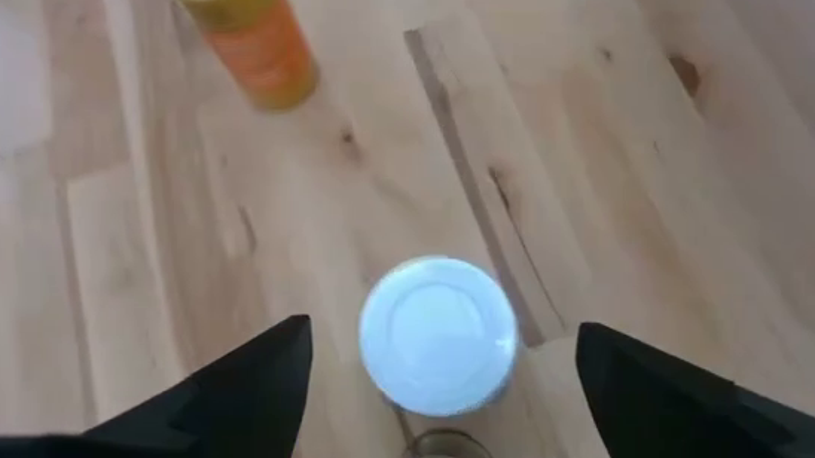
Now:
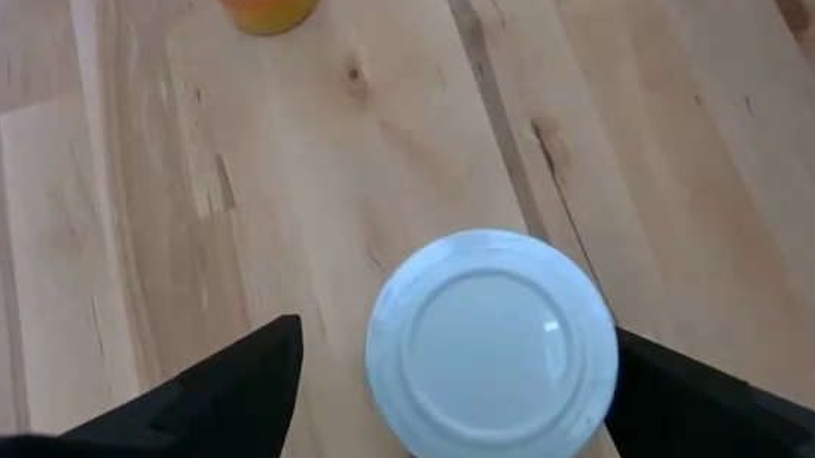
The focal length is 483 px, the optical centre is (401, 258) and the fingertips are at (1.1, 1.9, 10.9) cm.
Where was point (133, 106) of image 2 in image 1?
[173, 171]
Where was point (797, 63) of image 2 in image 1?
[692, 114]
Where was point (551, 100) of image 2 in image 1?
[504, 152]
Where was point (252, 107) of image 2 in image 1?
[267, 169]
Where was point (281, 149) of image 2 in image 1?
[292, 200]
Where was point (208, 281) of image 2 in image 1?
[238, 308]
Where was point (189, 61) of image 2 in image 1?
[216, 134]
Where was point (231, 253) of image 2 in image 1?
[254, 283]
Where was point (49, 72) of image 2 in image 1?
[106, 146]
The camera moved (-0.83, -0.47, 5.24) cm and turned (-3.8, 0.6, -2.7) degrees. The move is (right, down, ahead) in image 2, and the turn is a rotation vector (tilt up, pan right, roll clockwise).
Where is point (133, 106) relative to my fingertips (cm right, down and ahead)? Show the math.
Match in image 1: (173, 171)
Lens distortion: small
Corrected for the turn = (173, 171) rotated by (3.8, -0.6, 2.7) degrees = (168, 126)
Shift in x = 168 - 133 = 35 px
Pixels from centre = 168 - 401 = -233 px
Depth = (focal length × move right - pixels from centre × move ahead) / shift = (483 × (-0.83) - (-233) × 5.24) / 35 = (-400.89 - (-1220.92)) / 35 = 820.03 / 35 = 23.4 cm
Right of the camera ≈ -13.2 cm
Down from the camera ≈ -7.4 cm
Offset = (right, down, depth) - fingertips = (-13.2, -7.4, 23.4) - (1.1, 1.9, 10.9) = (-14.3, -9.3, 12.5) cm
Between the fingers? no
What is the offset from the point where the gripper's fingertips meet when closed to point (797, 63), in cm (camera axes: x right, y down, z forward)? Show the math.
Match in image 1: (692, 114)
Lens distortion: small
Corrected for the turn = (692, 114) rotated by (3.8, -0.6, 2.7) degrees = (699, 94)
Shift in x = 699 - 797 = -98 px
Pixels from centre = 699 - 401 = 298 px
Depth = (focal length × move right - pixels from centre × move ahead) / shift = (483 × (-0.83) - 298 × 5.24) / (-98) = (-400.89 - 1561.52) / (-98) = -1962.41 / (-98) = 20.0 cm
Right of the camera ≈ 16.6 cm
Down from the camera ≈ -8.2 cm
Offset = (right, down, depth) - fingertips = (16.6, -8.2, 20.0) - (1.1, 1.9, 10.9) = (15.5, -10.1, 9.1) cm
Between the fingers? no
